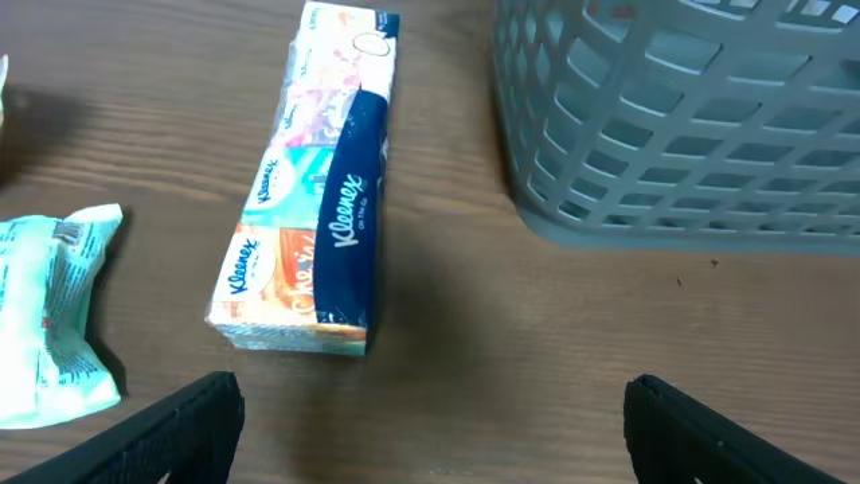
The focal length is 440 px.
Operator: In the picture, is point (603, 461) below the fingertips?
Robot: Yes.
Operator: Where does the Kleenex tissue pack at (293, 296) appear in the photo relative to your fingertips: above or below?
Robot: In the photo, the Kleenex tissue pack at (293, 296) is above the fingertips.
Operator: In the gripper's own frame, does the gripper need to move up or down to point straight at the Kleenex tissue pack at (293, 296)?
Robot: Move down.
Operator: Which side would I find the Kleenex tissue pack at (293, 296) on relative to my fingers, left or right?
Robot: Left, as far as I can tell.
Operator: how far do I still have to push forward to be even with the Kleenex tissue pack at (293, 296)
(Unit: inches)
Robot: 4.1 inches along the approach axis.
